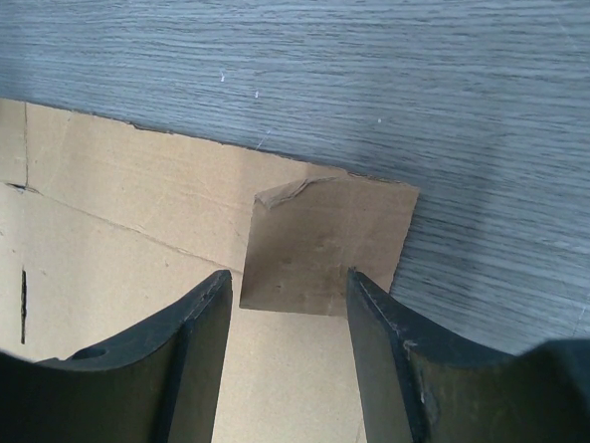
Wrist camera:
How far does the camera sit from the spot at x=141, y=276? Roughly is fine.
222 mm
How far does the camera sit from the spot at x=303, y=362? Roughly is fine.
178 mm
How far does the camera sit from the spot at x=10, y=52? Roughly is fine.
259 mm
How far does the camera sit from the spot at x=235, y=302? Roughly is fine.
193 mm
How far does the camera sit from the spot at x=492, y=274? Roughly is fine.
138 mm
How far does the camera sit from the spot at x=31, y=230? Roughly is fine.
269 mm
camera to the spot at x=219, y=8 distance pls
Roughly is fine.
179 mm
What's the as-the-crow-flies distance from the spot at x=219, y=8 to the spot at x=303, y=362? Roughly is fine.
167 mm
